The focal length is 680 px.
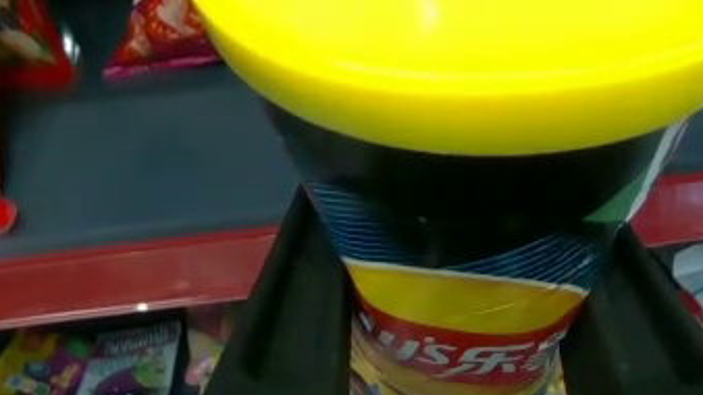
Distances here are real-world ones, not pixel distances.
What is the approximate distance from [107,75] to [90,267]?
0.186 metres

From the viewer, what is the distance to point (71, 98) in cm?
48.9

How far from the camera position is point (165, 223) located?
1.233 ft

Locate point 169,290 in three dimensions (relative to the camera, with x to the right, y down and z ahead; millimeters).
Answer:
(-99, 51, 379)

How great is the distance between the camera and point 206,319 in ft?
2.709

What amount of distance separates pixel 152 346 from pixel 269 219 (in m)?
0.505

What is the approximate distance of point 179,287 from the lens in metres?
0.378

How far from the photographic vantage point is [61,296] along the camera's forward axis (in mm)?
381

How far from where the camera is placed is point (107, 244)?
1.235 feet

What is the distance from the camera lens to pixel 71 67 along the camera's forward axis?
512 millimetres

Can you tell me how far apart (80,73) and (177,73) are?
0.075 m

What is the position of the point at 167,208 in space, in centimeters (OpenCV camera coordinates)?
(-10.2, 0.7, 38.8)

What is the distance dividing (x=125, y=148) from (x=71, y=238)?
0.080m

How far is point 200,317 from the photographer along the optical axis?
2.725 feet

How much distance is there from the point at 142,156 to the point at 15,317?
0.116 meters

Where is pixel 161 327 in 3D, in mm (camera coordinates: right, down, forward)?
(-226, 157, 827)

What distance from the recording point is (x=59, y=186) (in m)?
0.416
